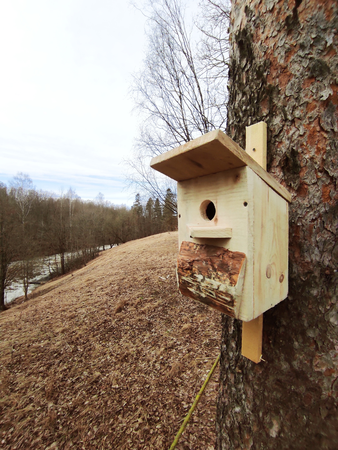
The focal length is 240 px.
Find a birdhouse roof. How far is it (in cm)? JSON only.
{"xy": [211, 160], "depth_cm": 38.4}
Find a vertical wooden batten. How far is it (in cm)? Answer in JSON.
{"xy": [254, 325], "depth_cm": 46.0}
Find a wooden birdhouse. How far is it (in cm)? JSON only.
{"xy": [229, 223], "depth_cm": 40.6}
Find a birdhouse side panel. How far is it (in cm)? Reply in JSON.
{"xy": [268, 247], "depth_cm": 41.5}
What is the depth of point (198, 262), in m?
0.433
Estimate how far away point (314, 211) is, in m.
0.443
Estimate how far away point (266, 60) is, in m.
0.504
